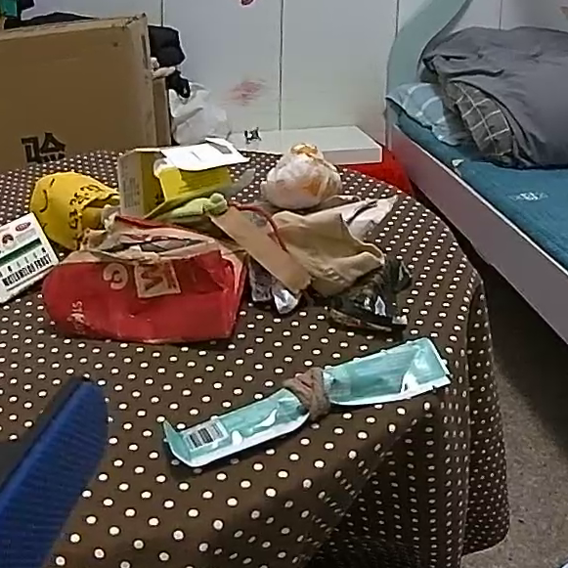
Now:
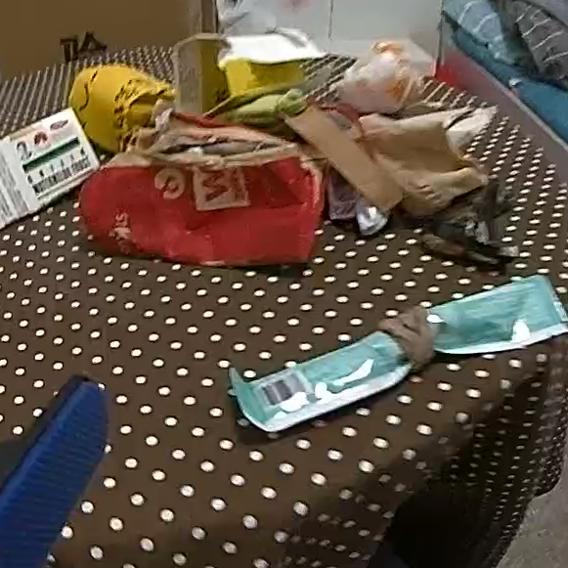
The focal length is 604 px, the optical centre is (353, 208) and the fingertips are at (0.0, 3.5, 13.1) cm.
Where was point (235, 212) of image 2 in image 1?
[168, 299]
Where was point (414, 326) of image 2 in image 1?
[310, 383]
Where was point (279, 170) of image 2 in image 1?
[202, 262]
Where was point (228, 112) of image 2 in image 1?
[163, 214]
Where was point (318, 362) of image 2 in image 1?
[233, 414]
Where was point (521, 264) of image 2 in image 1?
[414, 330]
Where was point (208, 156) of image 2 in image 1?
[145, 253]
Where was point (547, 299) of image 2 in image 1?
[433, 358]
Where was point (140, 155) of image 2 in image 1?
[90, 253]
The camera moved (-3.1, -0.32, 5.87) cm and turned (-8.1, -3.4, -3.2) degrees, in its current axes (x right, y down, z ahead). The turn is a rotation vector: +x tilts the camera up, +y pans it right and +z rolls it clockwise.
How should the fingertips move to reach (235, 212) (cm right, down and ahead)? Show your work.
In image 1: (168, 299)
Lens distortion: too large to triangulate
Estimated depth ≈ 29.1 cm
Right of the camera = (x - centre x) * depth / focal length = (235 - 353) * 29.1 / 604 = -5.7 cm
Down from the camera = (y - centre y) * depth / focal length = (212 - 208) * 29.1 / 604 = 0.2 cm
Offset = (right, down, depth) - fingertips = (-5.7, 0.2, 29.1) - (0.0, 3.5, 13.1) = (-5.7, -3.3, 16.0) cm
If I closed now, would that point be between the fingertips? no
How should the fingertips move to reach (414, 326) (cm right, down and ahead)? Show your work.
In image 1: (310, 383)
Lens distortion: small
Without the rotation = (310, 383) rotated by (8.1, 3.4, 3.2) degrees = (340, 292)
Disparity in x = 340 - 414 = -74 px
Pixels from centre = 340 - 353 = -13 px
Depth = (focal length * move right - pixels from centre * move ahead) / disparity = (604 * (-3.1) - (-13) * 5.87) / (-74) = (-1872.4 - (-76.31)) / (-74) = -1796.09 / (-74) = 24.3 cm
Right of the camera = (x - centre x) * depth / focal length = (414 - 353) * 24.3 / 604 = 2.5 cm
Down from the camera = (y - centre y) * depth / focal length = (326 - 208) * 24.3 / 604 = 4.7 cm
Offset = (right, down, depth) - fingertips = (2.5, 4.7, 24.3) - (0.0, 3.5, 13.1) = (2.5, 1.2, 11.2) cm
If I closed now, would that point be between the fingertips? no
